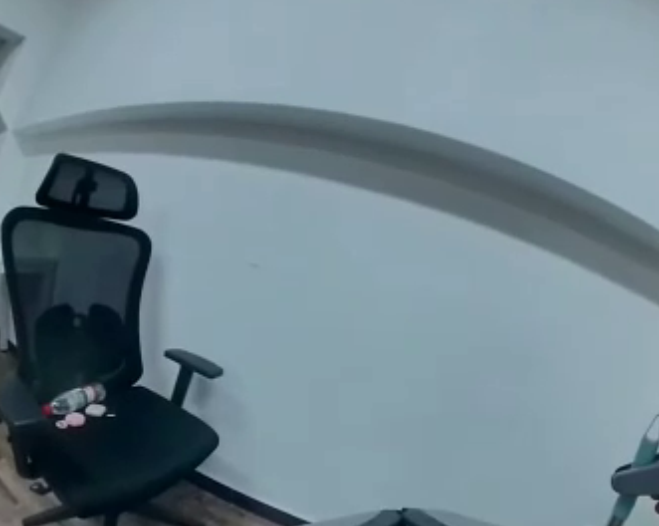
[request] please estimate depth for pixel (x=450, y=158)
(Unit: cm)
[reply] 90.2 cm
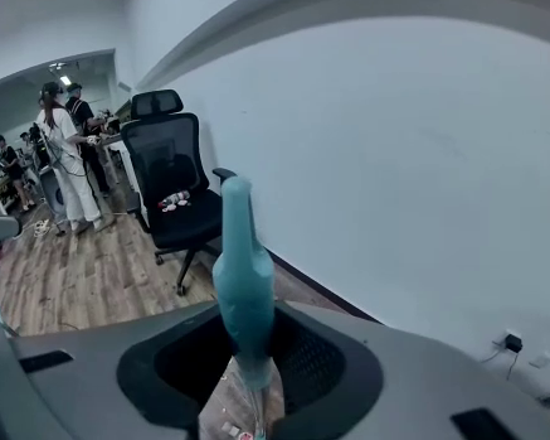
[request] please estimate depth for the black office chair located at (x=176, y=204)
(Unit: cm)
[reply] 116.6 cm
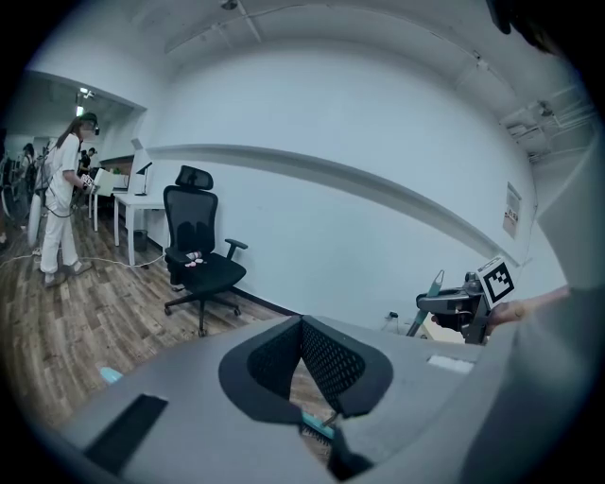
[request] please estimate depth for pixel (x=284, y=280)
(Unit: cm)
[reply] 136.1 cm
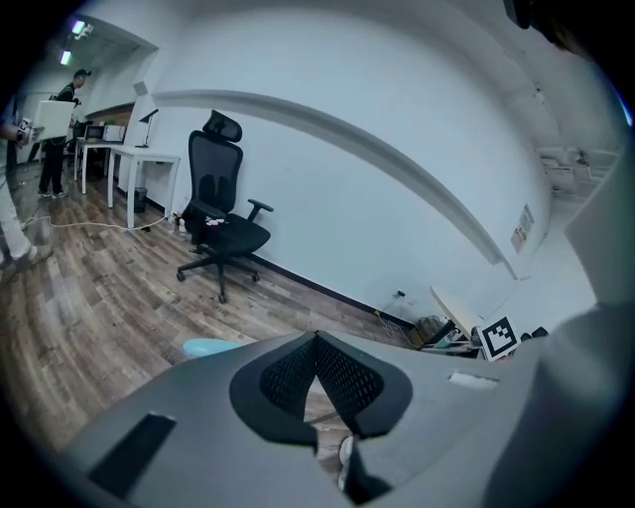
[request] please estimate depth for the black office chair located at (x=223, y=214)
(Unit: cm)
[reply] 69.7 cm
